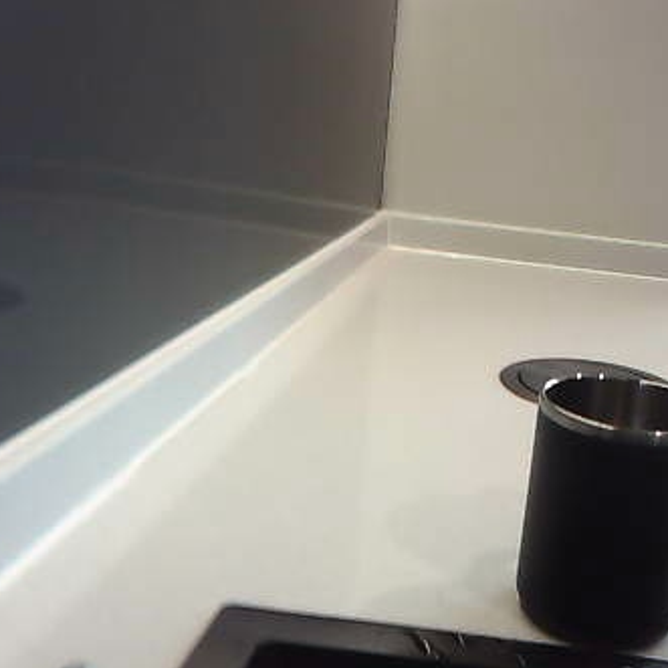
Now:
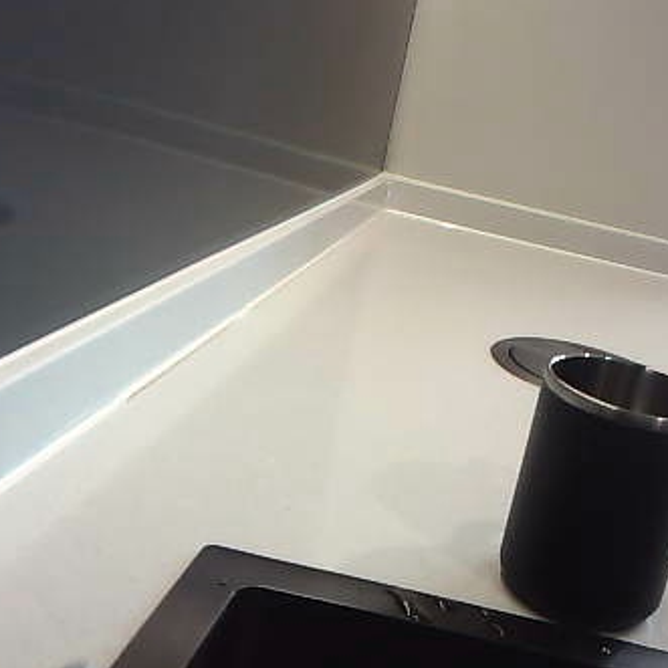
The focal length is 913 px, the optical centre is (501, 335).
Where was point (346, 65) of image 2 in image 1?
[329, 111]
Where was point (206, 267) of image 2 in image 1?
[208, 326]
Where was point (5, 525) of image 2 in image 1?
[25, 606]
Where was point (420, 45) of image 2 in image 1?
[403, 81]
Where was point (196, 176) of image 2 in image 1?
[188, 239]
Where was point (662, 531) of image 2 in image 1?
out of view
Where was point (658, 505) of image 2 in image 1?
[666, 518]
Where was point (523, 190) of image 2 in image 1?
[521, 212]
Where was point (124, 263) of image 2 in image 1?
[124, 333]
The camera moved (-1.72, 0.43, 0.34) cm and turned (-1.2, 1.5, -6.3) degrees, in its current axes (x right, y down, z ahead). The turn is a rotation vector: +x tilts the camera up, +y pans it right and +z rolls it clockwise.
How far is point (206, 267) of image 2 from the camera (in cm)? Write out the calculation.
Same point in image 1: (208, 326)
Lens distortion: small
Corrected for the turn = (208, 326) rotated by (1.2, -1.5, 6.3) degrees = (185, 273)
Shift in x = 185 - 206 = -21 px
Pixels from centre = 185 - 501 = -316 px
Depth = (focal length * move right - pixels from centre * move ahead) / shift = (913 * (-1.72) - (-316) * 0.34) / (-21) = (-1570.36 - (-107.44)) / (-21) = -1462.92 / (-21) = 69.7 cm
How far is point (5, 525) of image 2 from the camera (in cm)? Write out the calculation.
Same point in image 1: (25, 606)
Lens distortion: small
Corrected for the turn = (25, 606) rotated by (1.2, -1.5, 6.3) degrees = (-29, 534)
Shift in x = -29 - 5 = -34 px
Pixels from centre = -29 - 501 = -530 px
Depth = (focal length * move right - pixels from centre * move ahead) / shift = (913 * (-1.72) - (-530) * 0.34) / (-34) = (-1570.36 - (-180.2)) / (-34) = -1390.16 / (-34) = 40.9 cm
